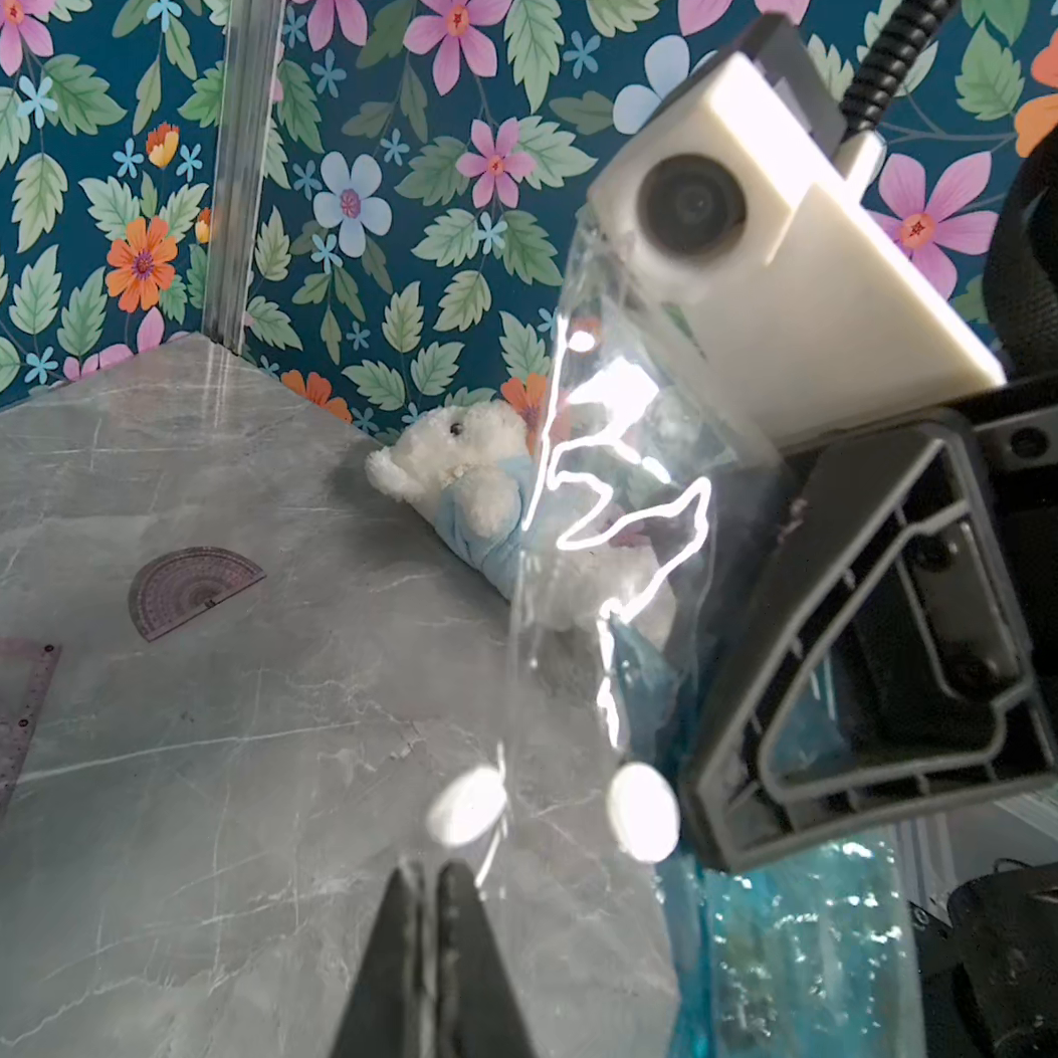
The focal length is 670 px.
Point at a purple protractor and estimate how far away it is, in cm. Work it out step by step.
Pixel: (188, 580)
Endpoints: (131, 613), (237, 553)
Size in pixels = √((237 - 131)² + (613 - 553)²) = 122 px
Physical size ≈ 8.6 cm
Distance = focal length × physical size / size in pixels = 670 × 8.6 / 122 = 47.2 cm
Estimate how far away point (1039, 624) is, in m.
0.123
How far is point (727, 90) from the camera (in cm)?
11.3
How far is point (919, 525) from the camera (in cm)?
11.1
